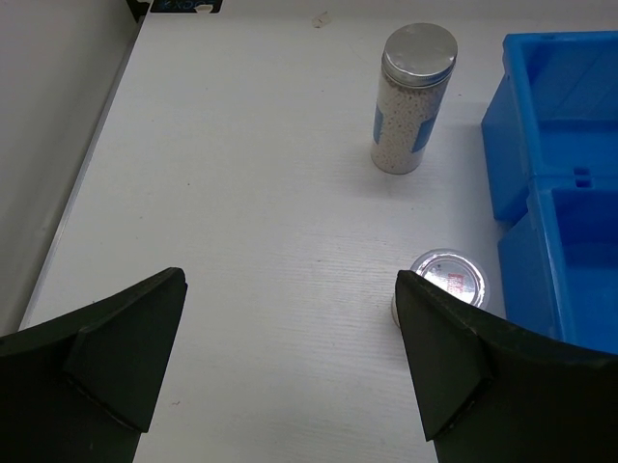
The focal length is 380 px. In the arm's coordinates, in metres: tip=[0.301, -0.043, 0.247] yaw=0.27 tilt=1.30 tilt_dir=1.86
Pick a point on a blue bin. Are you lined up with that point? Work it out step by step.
Blue bin: pixel (559, 186)
Spot straight below the gripper: (310, 351)
Gap right in the picture ≈ 0.195 m
Gap up in the picture ≈ 0.107 m
Picture right, in the arm's axes = (cos(yaw), sin(yaw)) = (cos(0.27), sin(0.27)) = (0.964, 0.267)
Picture up, in the arm's axes = (-sin(yaw), cos(yaw)) = (-0.267, 0.964)
Move = gap right × picture right + gap up × picture up = 0.195 × (0.964, 0.267) + 0.107 × (-0.267, 0.964) = (0.159, 0.155) m
New position = tip + move = (0.301, -0.043) + (0.159, 0.155) = (0.460, 0.112) m
Distance to move = √(0.159² + 0.155²) = 0.222 m
Lined up (within 0.02 m)? 0.222 ≥ 0.02, so no
